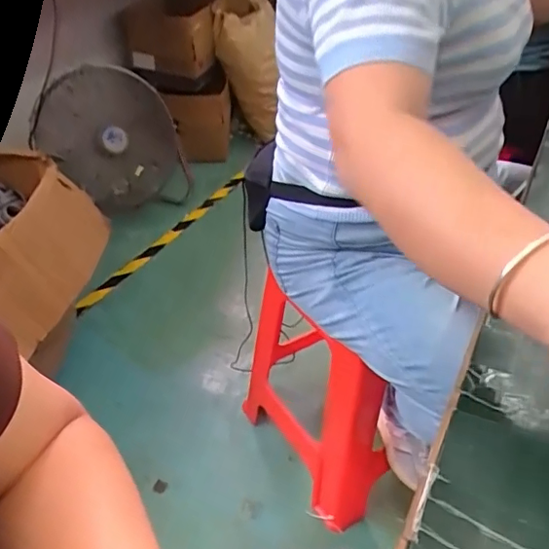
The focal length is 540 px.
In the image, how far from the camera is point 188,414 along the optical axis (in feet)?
4.30

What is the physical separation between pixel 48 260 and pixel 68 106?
0.58 metres

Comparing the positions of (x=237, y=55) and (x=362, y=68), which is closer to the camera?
(x=362, y=68)

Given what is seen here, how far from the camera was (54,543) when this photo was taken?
0.885 ft

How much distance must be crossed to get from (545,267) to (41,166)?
1153mm

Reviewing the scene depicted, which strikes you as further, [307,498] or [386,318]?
[307,498]

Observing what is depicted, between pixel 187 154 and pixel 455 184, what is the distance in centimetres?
153.5

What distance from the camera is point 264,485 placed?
1.20m

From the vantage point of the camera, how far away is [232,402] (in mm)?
1274

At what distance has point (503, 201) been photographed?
347 mm

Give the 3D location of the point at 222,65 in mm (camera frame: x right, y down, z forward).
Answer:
(-191, -766, 1994)

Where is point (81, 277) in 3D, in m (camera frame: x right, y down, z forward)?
(-0.443, 0.008, 1.244)

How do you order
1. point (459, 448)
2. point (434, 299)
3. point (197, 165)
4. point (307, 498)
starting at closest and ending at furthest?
point (459, 448)
point (434, 299)
point (307, 498)
point (197, 165)

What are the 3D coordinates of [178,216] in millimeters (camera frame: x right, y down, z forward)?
(-325, -196, 1840)

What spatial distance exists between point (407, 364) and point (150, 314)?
113.3 centimetres

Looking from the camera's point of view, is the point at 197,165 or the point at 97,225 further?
the point at 197,165

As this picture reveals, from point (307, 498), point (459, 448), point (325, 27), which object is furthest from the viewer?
point (307, 498)

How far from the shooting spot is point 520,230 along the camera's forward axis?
12.55 inches

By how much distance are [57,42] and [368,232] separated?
1.16 metres

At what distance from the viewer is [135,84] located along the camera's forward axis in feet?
5.48

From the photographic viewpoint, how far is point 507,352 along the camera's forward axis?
1.228 feet

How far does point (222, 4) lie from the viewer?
1.91 m

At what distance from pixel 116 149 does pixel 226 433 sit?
89.6 cm
